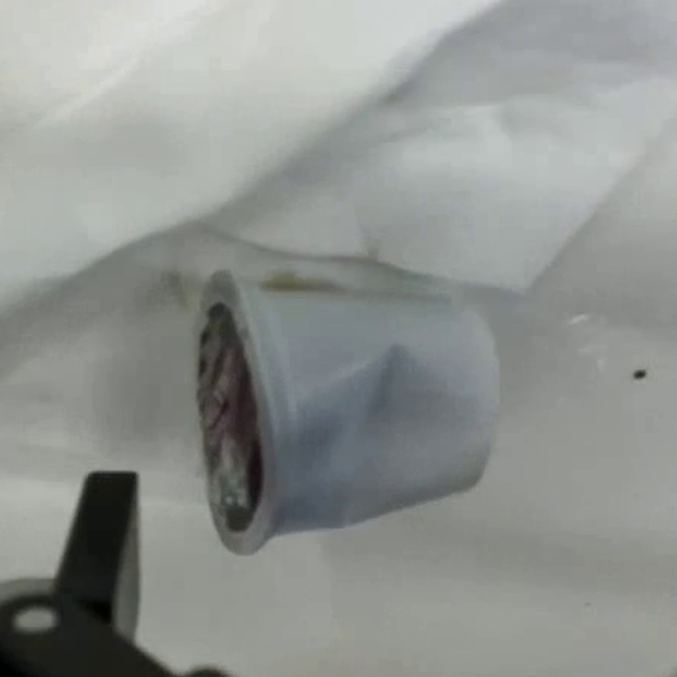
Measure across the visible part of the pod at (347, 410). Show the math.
True span ~ 4.1 cm
Edges: (347, 288), (347, 526)
Apparent span = 526 - 288 = 238 px
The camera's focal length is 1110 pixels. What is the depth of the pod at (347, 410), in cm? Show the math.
Distance from the camera = focal length * true span / apparent span = 1110 * 4.1 / 238 = 19.1 cm
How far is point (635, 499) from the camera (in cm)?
25.4
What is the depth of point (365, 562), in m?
0.258
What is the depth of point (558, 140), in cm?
17.7
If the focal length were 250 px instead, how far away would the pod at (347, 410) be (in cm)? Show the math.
Distance from the camera = focal length * true span / apparent span = 250 * 4.1 / 238 = 4.3 cm
